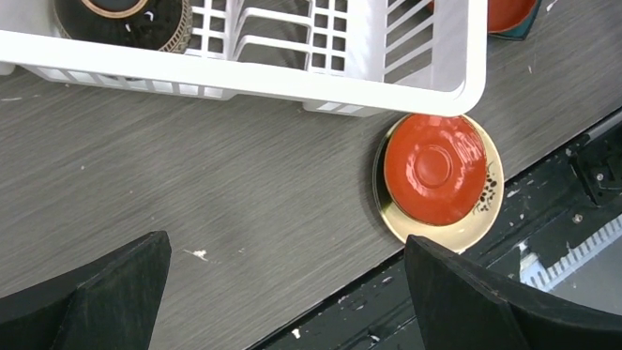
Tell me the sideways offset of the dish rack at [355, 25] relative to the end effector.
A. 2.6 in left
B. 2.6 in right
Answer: B
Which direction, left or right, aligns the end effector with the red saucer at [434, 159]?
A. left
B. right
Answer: B
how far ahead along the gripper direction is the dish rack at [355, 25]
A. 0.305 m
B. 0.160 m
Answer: A
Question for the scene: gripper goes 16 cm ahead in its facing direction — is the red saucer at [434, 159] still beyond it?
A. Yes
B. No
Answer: A
